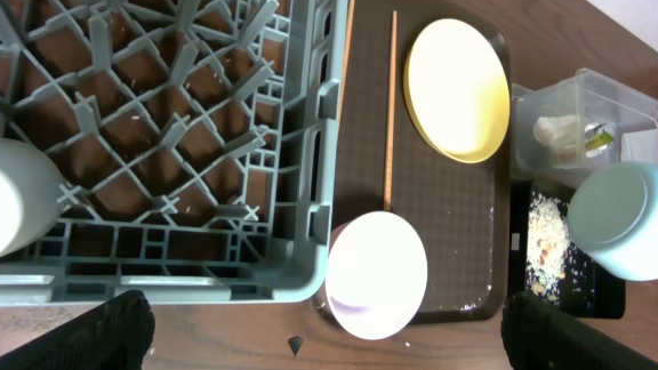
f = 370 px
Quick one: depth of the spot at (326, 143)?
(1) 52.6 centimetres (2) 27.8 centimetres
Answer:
2
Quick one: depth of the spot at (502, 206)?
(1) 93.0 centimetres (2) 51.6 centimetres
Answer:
2
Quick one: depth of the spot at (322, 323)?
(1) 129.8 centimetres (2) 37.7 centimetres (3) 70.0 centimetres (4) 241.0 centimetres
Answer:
2
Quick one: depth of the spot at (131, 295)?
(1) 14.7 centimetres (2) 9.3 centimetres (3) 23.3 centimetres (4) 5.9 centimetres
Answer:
2
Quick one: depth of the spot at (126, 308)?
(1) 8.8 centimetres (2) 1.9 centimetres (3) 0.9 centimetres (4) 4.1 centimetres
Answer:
1
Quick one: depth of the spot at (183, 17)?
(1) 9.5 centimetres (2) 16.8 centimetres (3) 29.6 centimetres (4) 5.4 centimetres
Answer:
3
